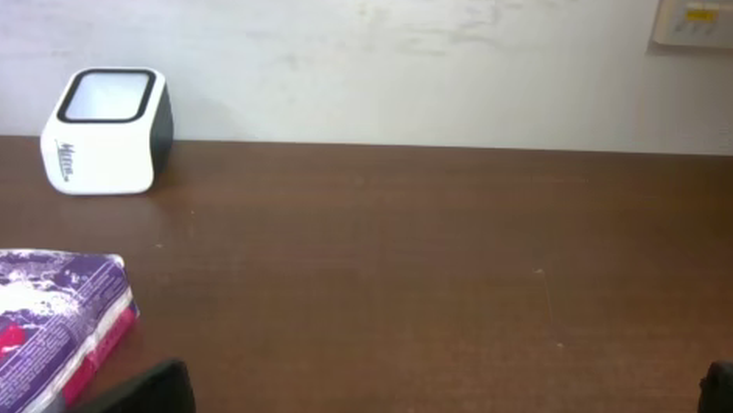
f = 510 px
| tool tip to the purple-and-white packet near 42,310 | 25.7 cm |
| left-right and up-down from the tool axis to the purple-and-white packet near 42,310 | left by 20.3 cm and down by 8.4 cm |
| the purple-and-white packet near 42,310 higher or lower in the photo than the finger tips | higher |
